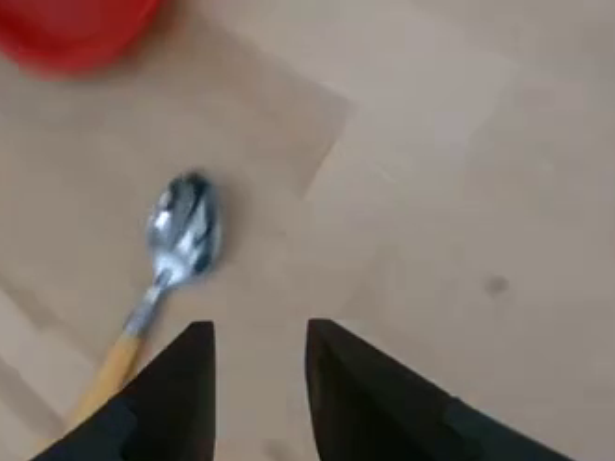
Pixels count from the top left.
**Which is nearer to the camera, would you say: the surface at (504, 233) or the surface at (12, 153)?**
The surface at (504, 233).

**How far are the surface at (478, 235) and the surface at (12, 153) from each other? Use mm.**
258 mm.

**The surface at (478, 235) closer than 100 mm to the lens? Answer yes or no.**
No.

